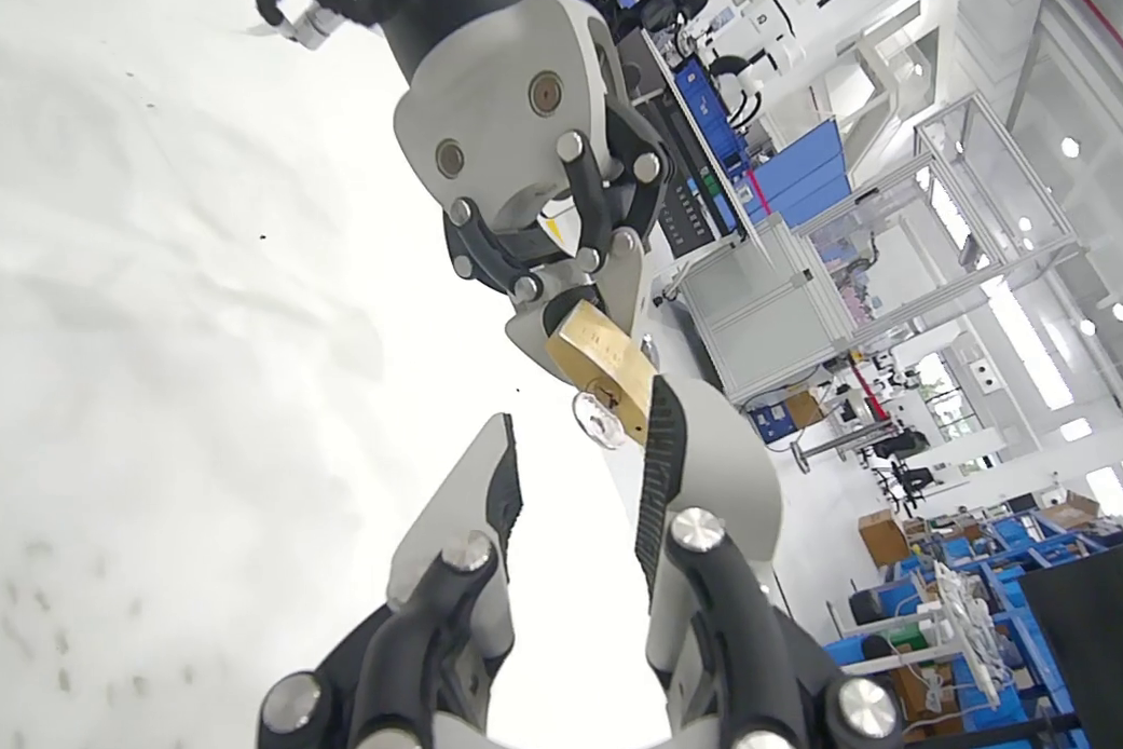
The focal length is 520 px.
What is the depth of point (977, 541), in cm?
491.5
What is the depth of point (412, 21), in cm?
14.9
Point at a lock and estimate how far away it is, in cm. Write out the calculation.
Pixel: (604, 355)
Edges: (591, 393), (637, 344)
Size in pixels = sqrt((637 - 591)^2 + (393 - 344)^2) = 67 px
Physical size ≈ 2.2 cm
Depth = focal length * physical size / size in pixels = 520 * 2.2 / 67 = 17.1 cm
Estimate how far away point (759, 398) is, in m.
3.56
